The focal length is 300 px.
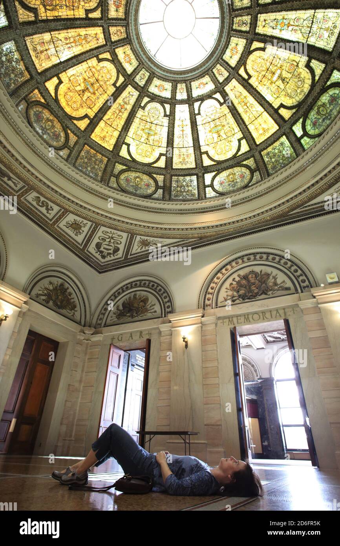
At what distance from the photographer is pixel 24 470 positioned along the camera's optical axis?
15.5 ft

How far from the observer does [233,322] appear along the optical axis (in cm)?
1021

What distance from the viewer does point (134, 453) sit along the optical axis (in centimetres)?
338

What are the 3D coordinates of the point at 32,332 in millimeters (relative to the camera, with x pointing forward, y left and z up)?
(11070, 4996, -2180)

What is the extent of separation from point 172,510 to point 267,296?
8586mm

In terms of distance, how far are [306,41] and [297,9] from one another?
884 millimetres

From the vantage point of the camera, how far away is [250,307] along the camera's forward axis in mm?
10016

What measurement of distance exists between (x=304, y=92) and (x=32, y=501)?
12.2 m

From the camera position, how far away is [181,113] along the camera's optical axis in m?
12.1

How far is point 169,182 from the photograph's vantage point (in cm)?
1255

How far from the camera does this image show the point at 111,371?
1164cm

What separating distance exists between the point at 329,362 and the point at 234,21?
36.9 ft

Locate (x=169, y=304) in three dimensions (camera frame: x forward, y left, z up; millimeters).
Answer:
(11555, 7, -1186)

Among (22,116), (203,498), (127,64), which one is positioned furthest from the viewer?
(127,64)

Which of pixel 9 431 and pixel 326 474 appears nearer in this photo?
pixel 326 474

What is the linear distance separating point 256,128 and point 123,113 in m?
5.15

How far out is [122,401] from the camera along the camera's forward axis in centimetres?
1204

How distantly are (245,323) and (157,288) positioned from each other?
378 centimetres

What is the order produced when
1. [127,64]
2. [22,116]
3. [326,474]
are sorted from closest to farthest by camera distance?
1. [326,474]
2. [22,116]
3. [127,64]

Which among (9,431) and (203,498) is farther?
(9,431)

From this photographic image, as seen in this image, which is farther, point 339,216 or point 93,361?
point 93,361

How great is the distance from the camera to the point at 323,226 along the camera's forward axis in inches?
388

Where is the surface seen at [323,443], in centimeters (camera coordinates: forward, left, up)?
(752, -380, -421)
